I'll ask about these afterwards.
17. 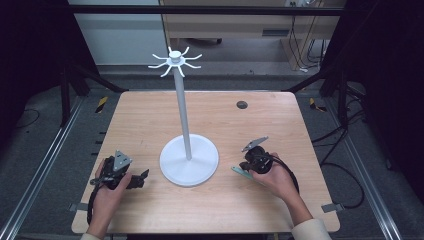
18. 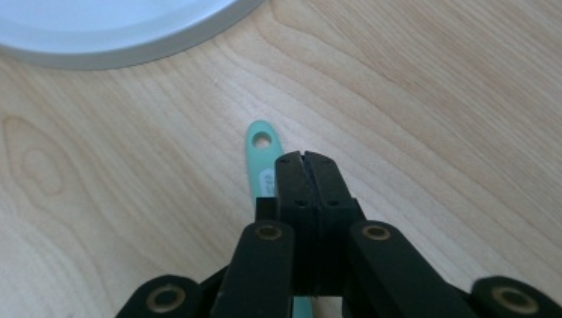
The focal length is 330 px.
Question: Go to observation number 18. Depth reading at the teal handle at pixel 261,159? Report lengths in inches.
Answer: 5.1

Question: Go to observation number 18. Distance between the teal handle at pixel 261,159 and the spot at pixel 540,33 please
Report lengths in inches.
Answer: 5.3

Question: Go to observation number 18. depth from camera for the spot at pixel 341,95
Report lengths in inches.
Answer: 5.4

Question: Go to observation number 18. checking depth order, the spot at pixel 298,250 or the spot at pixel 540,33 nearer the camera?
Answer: spot at pixel 298,250

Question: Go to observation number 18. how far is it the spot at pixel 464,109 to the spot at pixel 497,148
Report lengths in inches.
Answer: 0.8

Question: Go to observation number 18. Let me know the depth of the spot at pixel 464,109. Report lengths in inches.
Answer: 5.3

